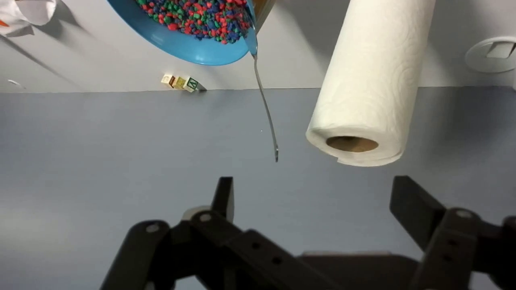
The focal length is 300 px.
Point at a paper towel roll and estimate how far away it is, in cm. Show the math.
Position in the image: (371, 81)
Edge pixels: (328, 69), (417, 87)
Size in pixels = √((417 - 328)² + (87 - 69)²) = 91 px
Physical size ≈ 8.4 cm
Depth = focal length × physical size / size in pixels = 300 × 8.4 / 91 = 27.7 cm
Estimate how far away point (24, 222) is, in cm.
117.4
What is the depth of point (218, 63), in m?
0.38
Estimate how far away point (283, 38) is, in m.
0.60
